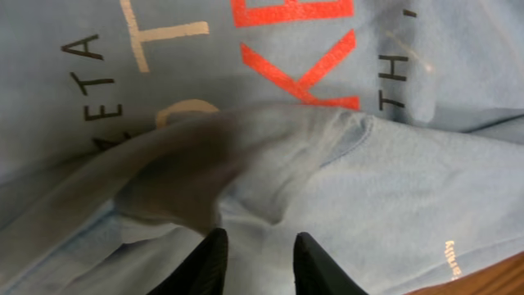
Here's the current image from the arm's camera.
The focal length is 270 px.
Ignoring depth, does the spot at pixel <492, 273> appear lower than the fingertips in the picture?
yep
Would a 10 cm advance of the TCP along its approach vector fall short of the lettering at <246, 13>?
nope
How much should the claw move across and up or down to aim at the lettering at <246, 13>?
1 cm left, 7 cm up
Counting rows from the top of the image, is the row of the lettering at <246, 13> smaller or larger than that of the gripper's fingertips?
smaller
